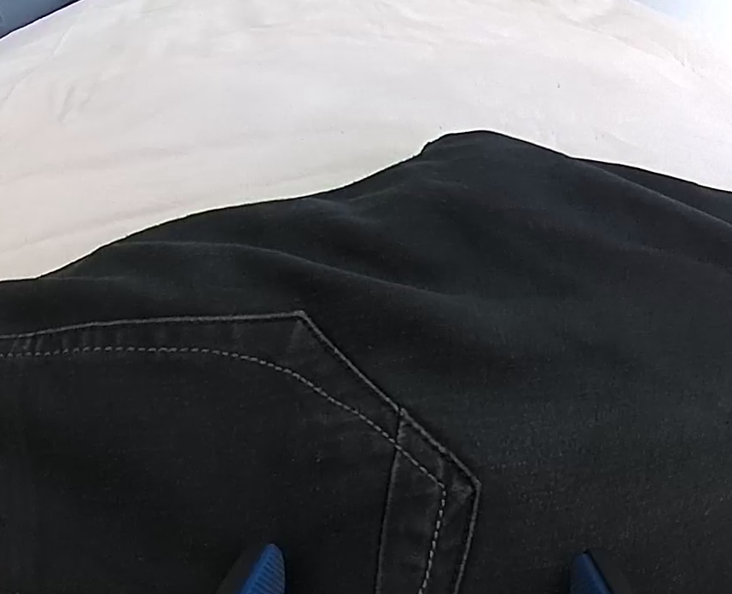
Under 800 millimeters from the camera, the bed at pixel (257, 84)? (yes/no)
Yes.
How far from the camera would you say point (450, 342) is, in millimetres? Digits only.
154
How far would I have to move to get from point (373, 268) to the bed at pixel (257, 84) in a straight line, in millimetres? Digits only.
248
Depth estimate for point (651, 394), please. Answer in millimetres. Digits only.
141
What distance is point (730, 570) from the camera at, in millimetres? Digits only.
102
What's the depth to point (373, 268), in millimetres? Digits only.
179
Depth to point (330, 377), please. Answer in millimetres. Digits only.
152
